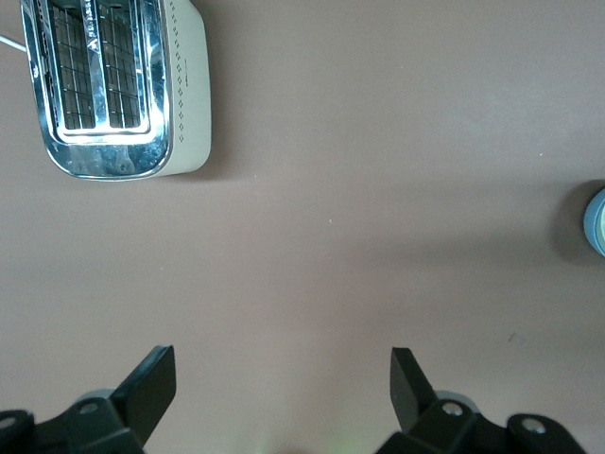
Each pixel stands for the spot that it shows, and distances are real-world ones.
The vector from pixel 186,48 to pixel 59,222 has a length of 384 mm.
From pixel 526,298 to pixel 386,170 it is 319 mm.
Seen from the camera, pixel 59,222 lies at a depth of 616 mm.
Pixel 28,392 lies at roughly 684 mm from the camera.
